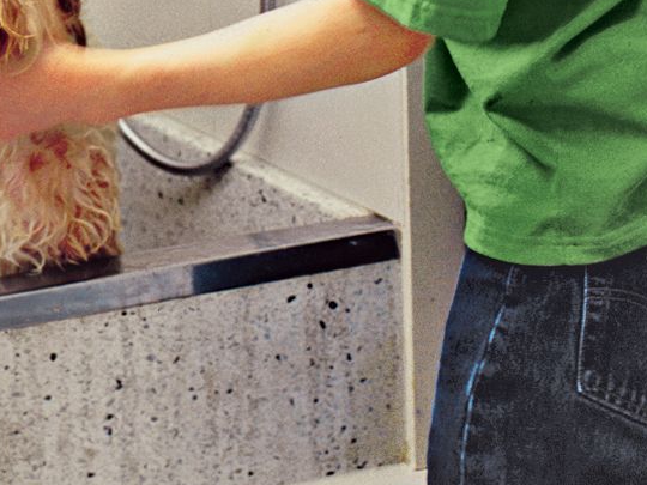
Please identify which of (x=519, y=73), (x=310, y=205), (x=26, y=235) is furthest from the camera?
(x=310, y=205)

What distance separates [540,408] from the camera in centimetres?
120

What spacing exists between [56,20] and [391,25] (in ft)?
1.42

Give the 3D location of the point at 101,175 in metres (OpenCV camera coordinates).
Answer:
(-0.22, -0.07, 1.62)

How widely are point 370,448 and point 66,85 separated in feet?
2.06

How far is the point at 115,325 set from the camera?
159 centimetres

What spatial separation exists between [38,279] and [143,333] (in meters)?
0.12

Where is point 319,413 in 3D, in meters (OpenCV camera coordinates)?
(0.00, 0.18, 1.74)

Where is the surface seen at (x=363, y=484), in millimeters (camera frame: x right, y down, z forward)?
(43, 258, 1752)

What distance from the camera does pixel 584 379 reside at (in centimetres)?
119

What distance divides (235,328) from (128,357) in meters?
0.12

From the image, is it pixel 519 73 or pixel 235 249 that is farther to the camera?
pixel 235 249

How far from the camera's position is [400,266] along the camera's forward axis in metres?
1.74

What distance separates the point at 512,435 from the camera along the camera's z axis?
3.95ft

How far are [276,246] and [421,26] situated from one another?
66 centimetres

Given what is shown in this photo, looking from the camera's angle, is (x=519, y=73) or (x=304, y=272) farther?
(x=304, y=272)

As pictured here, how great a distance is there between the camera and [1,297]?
153cm

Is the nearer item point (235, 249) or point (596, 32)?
point (596, 32)

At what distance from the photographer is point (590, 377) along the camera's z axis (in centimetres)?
119

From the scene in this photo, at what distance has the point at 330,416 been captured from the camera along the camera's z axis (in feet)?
5.72

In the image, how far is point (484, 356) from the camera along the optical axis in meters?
1.20

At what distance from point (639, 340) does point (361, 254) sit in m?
0.57

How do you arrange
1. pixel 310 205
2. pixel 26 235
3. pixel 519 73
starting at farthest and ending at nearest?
pixel 310 205 > pixel 26 235 > pixel 519 73
